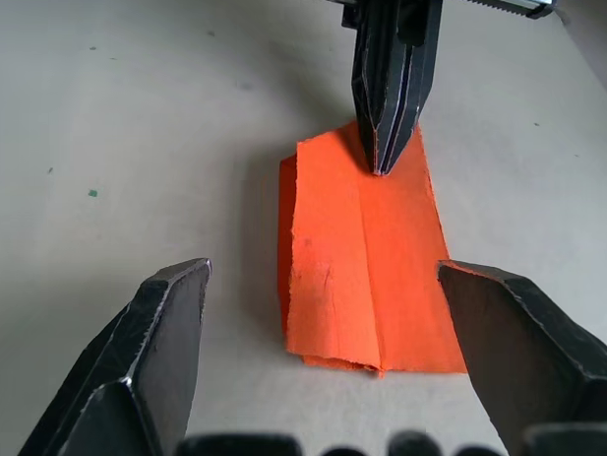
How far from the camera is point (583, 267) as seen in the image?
7.67 inches

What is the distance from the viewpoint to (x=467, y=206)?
188 mm

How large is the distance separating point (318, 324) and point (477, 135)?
161 mm

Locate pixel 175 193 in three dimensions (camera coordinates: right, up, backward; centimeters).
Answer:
(-4.6, 1.3, -13.9)

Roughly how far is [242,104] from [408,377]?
0.429ft

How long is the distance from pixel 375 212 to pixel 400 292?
0.115 feet

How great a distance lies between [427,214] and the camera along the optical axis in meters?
0.17

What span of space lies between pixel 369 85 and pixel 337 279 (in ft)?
0.27

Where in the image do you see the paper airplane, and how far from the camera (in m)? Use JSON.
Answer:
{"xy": [364, 277], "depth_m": 0.143}

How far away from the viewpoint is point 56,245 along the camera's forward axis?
0.12 m

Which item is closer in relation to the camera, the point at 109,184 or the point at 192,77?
the point at 109,184

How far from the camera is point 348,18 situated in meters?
0.18

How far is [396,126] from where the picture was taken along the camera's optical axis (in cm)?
16.0

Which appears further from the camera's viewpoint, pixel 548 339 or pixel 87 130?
pixel 87 130

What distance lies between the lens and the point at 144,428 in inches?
2.36

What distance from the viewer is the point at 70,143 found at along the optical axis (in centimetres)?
13.5

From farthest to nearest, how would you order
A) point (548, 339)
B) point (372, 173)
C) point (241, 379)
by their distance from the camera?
point (372, 173) → point (241, 379) → point (548, 339)

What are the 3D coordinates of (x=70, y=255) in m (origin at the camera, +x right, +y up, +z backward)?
(-0.072, -0.008, -0.117)
